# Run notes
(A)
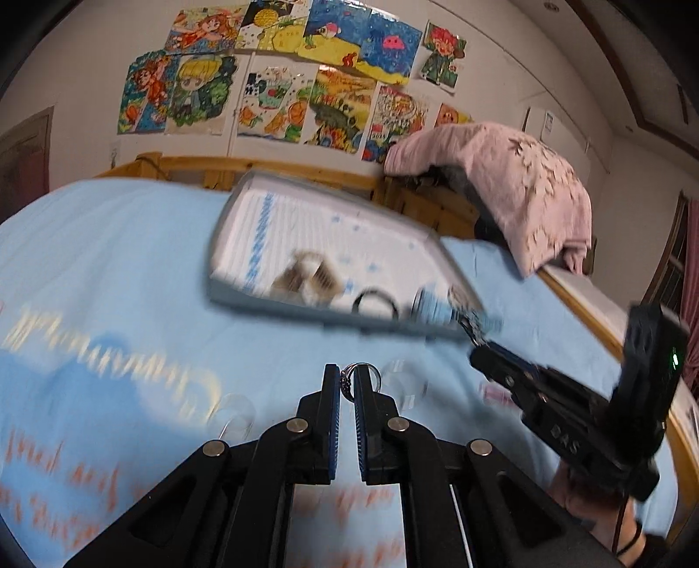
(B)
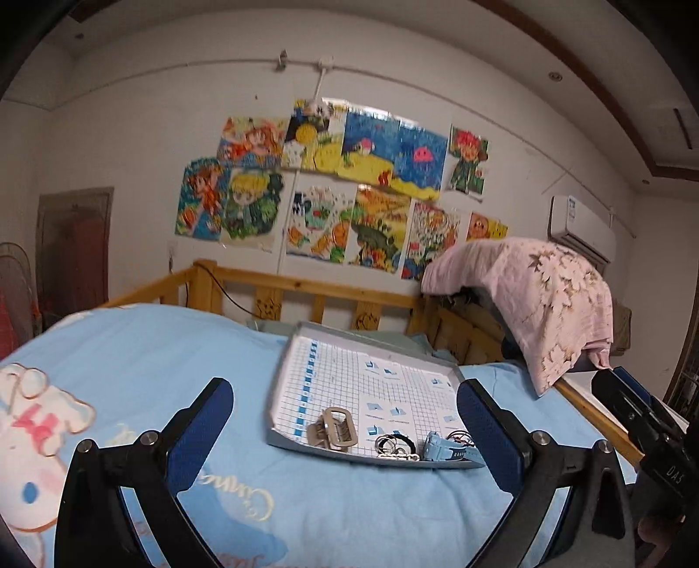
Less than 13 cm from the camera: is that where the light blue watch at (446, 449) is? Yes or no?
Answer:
no
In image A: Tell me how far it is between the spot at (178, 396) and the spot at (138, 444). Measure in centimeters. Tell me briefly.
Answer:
I get 4.9 cm.
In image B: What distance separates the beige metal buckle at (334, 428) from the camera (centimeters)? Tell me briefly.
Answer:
31.4 cm or so.
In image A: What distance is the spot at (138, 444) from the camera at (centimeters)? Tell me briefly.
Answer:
It's 11.1 cm away.
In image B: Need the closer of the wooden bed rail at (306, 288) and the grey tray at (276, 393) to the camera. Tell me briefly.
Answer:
It's the grey tray.
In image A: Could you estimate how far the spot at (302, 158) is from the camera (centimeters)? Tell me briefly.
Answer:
99.4 cm or so.
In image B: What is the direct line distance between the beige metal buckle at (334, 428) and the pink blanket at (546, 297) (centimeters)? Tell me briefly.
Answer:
59.5 cm
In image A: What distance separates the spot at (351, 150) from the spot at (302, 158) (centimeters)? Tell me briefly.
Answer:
About 21.2 cm, straight-line.
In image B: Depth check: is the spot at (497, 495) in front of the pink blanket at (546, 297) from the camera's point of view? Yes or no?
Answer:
yes
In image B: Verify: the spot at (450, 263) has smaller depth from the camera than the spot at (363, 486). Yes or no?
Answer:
no
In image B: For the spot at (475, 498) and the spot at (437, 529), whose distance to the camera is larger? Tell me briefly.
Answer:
The more distant is the spot at (475, 498).
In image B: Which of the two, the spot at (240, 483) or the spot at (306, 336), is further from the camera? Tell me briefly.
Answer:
The spot at (306, 336) is the more distant one.
